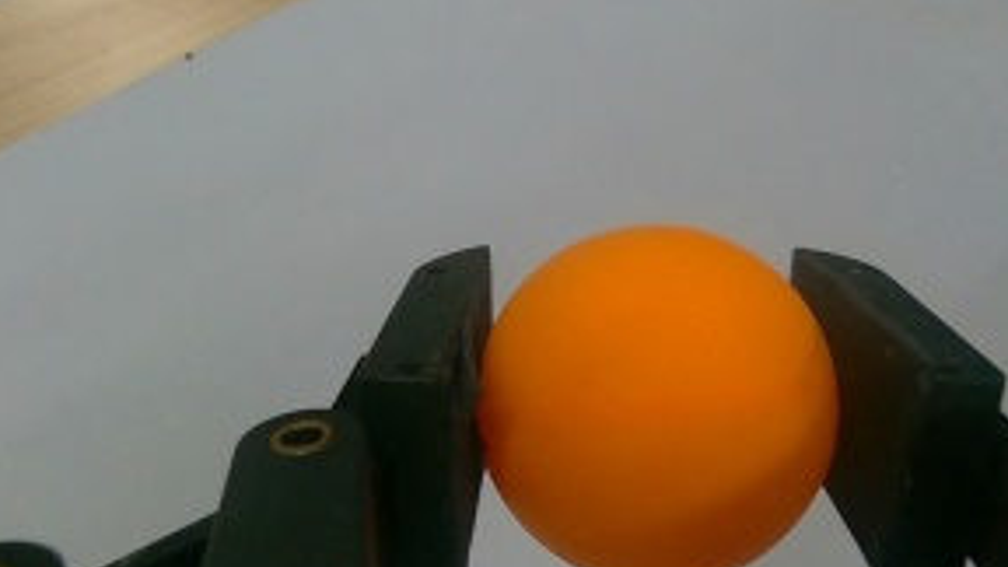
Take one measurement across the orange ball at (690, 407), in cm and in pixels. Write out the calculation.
Real size ≈ 4.1 cm
Endpoints: (481, 407), (834, 407)
Size in pixels = 834 − 481 = 353 px
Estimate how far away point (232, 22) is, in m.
0.35
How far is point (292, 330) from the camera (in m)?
0.26
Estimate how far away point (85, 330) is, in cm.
24.6
